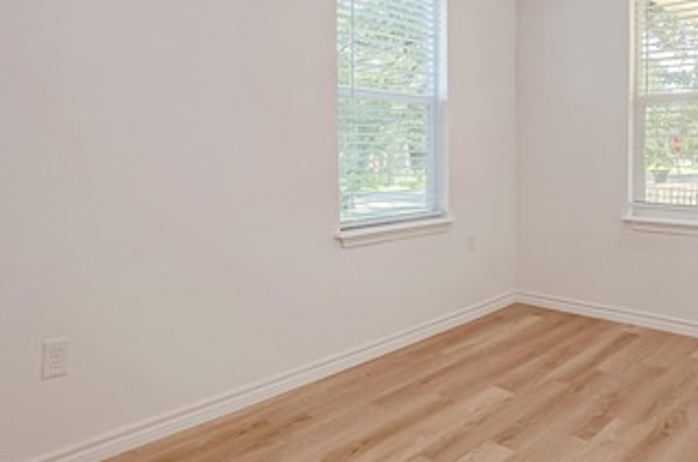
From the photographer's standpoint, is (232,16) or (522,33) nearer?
(232,16)

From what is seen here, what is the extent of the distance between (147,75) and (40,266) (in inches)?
30.7

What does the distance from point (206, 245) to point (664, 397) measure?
2152 millimetres

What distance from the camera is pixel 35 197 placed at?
204 cm

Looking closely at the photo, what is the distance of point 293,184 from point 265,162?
0.19 meters

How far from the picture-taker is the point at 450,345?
350 centimetres

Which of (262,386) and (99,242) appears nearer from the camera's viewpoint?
(99,242)

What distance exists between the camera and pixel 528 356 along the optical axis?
3280 millimetres

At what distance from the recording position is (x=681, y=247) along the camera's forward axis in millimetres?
3538

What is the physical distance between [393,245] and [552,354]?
1.05 metres

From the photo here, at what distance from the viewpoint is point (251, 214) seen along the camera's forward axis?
2657mm

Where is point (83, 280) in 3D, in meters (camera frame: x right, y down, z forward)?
(-0.94, 0.15, 2.19)

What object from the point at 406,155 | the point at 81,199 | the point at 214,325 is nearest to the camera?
the point at 81,199

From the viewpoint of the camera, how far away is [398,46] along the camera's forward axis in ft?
10.7

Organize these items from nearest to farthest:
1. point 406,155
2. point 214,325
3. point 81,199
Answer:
point 81,199, point 214,325, point 406,155

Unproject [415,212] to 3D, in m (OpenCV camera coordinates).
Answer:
(0.41, -0.13, 3.56)

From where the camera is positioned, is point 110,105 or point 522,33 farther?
point 522,33

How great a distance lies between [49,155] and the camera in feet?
6.73

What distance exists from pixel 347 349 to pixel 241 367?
0.66 meters

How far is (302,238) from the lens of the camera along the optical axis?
9.45 ft

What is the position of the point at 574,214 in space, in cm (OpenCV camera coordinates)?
(154, -13, 397)

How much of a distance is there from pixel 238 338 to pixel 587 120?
2628mm

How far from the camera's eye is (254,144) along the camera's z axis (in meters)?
2.62
